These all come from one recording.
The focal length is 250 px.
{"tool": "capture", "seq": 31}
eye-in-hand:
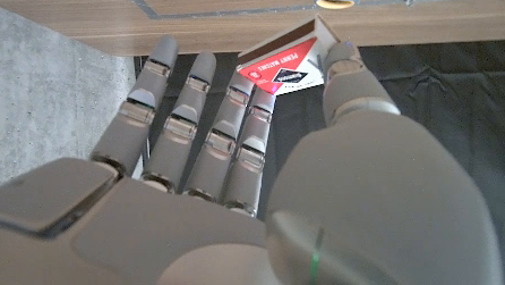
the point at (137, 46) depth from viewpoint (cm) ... 58.9
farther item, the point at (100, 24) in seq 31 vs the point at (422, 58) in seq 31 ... point at (422, 58) in seq 31
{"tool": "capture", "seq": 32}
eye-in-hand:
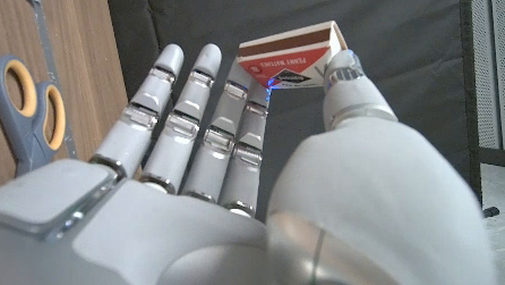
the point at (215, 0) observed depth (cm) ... 53.6
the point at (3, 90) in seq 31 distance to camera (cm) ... 35.9
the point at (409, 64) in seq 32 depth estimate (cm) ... 66.9
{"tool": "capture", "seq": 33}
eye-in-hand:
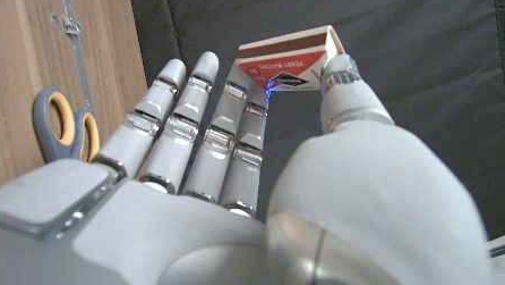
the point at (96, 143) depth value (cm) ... 25.4
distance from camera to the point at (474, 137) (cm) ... 67.2
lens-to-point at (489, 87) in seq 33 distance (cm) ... 66.6
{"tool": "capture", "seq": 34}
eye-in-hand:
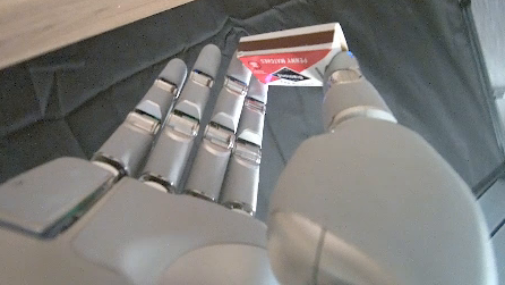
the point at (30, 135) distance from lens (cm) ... 43.0
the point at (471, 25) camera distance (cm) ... 93.8
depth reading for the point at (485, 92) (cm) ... 99.2
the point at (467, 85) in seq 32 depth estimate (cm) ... 71.7
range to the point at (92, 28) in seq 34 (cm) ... 42.0
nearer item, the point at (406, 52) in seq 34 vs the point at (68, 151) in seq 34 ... point at (68, 151) in seq 34
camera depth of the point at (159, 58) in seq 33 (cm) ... 53.2
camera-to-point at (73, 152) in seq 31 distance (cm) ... 52.0
